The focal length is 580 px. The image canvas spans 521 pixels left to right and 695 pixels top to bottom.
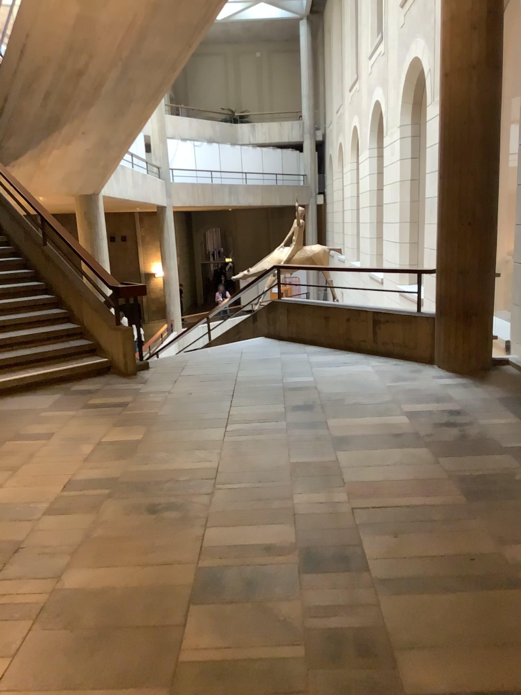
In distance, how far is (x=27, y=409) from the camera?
4.92 metres

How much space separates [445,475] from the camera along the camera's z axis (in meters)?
3.35

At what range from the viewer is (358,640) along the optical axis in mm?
2074

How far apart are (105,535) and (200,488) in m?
0.64

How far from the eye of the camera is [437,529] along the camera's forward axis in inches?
109

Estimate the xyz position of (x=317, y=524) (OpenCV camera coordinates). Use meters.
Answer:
(0.29, 0.92, 2.89)

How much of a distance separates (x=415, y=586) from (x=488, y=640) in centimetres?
37

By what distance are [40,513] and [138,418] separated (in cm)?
159

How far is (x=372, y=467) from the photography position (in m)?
3.52

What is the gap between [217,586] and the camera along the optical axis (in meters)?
2.42

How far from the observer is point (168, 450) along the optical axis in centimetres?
393

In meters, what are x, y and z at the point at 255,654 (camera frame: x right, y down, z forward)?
(-0.02, 1.11, 2.03)

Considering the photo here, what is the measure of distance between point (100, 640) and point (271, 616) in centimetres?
64

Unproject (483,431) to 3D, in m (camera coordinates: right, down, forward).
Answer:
(1.54, 0.63, 3.97)

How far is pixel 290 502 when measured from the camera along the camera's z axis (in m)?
3.13

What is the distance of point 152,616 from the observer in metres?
2.25
